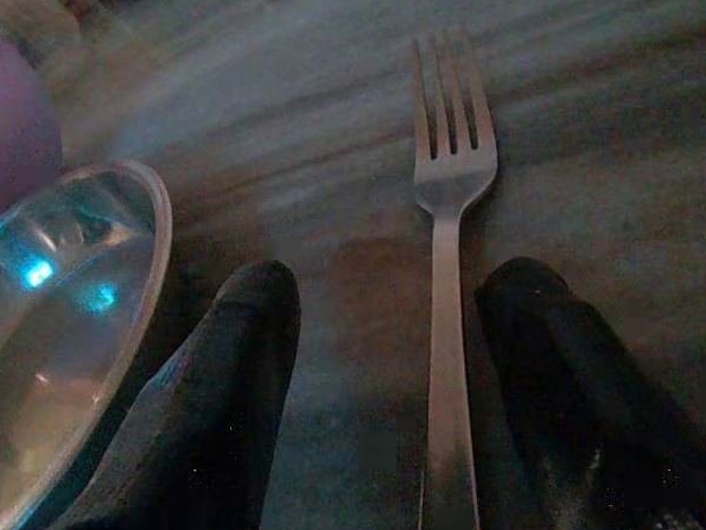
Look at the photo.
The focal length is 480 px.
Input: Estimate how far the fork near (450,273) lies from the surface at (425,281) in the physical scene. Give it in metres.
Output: 0.009 m
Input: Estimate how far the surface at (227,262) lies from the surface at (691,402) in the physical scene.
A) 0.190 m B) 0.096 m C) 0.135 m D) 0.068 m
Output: C) 0.135 m
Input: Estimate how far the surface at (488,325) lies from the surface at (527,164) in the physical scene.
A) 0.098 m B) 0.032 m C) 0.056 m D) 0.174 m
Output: C) 0.056 m
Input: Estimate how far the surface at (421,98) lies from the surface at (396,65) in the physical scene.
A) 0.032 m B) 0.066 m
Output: A) 0.032 m
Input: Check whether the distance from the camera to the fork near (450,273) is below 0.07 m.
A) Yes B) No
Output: B) No
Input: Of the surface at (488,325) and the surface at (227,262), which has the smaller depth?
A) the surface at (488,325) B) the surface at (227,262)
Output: A) the surface at (488,325)
